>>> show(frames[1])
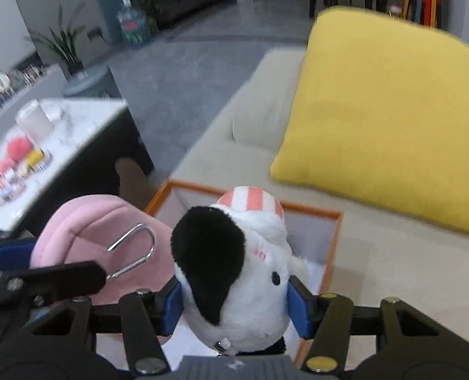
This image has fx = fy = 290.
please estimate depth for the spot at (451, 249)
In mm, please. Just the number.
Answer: 367
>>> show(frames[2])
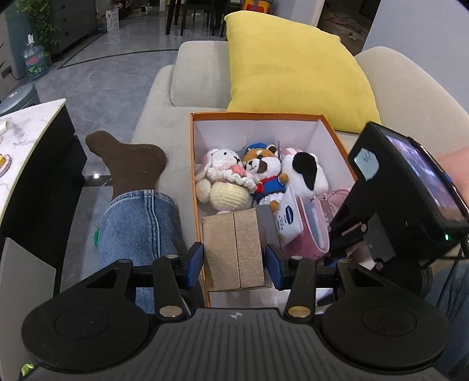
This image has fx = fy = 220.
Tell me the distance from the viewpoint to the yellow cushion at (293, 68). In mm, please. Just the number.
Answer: 493
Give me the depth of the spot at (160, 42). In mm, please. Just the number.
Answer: 2059
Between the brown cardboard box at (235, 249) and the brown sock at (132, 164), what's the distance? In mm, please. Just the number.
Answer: 336
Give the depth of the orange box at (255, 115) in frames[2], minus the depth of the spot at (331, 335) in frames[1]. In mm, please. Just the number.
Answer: 292
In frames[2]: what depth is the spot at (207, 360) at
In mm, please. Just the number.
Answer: 43
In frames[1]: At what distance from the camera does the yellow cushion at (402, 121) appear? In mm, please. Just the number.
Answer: 370
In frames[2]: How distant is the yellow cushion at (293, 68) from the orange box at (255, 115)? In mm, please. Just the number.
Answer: 267
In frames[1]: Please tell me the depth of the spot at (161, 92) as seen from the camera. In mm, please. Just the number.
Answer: 1805
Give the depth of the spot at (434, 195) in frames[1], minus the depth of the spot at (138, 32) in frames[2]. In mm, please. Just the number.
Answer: -2019
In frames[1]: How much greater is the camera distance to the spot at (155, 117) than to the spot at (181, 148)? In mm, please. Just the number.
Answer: 251
